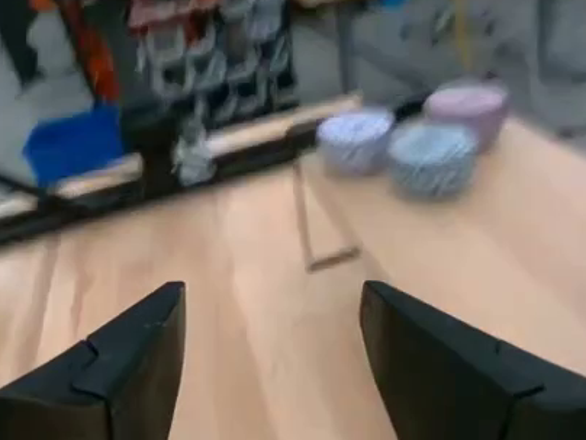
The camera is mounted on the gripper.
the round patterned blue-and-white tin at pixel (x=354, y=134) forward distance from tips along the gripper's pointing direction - 29.6 centimetres.
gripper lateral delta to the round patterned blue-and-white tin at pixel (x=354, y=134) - Right by 9.6 centimetres.
